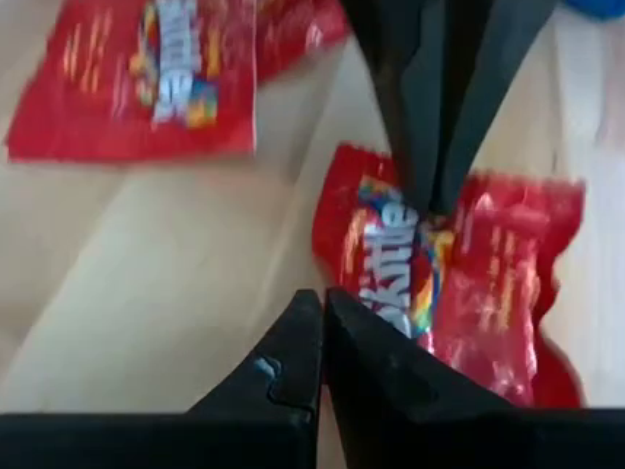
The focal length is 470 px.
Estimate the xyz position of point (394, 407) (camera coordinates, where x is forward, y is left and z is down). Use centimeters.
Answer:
(6.5, -1.1, 2.3)

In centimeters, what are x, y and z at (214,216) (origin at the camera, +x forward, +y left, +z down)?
(13.0, 2.7, -0.5)

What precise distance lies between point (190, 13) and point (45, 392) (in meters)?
0.125

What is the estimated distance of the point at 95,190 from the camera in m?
0.128

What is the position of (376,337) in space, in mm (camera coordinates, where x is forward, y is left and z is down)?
(82, -11, 18)

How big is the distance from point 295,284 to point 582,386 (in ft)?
0.248

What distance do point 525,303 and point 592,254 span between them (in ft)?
0.174

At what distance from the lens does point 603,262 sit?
0.147 m

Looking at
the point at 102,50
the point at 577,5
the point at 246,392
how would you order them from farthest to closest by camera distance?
1. the point at 577,5
2. the point at 102,50
3. the point at 246,392

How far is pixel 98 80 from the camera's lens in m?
0.143

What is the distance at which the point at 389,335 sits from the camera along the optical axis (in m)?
0.083

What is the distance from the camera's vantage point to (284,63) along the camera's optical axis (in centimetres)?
16.9

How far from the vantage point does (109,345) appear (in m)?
0.105

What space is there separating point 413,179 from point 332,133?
0.140ft

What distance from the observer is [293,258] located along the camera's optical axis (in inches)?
5.01

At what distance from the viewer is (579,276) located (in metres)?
0.142

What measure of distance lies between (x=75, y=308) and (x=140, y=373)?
0.023 meters

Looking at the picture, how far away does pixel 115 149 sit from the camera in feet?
0.434

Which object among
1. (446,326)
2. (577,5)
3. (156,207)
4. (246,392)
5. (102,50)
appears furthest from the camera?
(577,5)

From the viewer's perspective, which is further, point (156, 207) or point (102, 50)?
point (102, 50)

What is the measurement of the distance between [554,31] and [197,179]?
18.4cm

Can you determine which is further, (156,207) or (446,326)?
(156,207)
